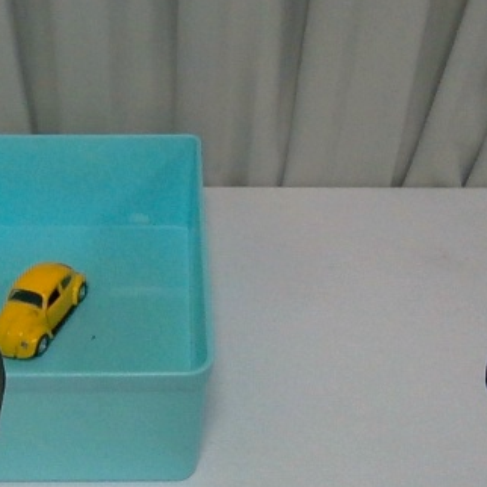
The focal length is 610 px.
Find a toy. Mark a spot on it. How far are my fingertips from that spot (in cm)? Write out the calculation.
Where the fingertips would meet: at (235, 349), depth ≈ 10.2 cm
Toy: at (47, 292), depth ≈ 45.4 cm
Forward = object depth − fingertip depth = 45.4 − 10.2 = 35.2 cm
Right of the fingertips ≈ -11.0 cm
Down from the fingertips ≈ 3.2 cm
Total distance = √(forward² + right² + down²) = √(35.2² + (-11.0)² + 3.2²) = 37.0 cm
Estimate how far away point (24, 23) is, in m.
0.58
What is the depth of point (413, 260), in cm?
59.4
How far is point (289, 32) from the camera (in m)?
0.59
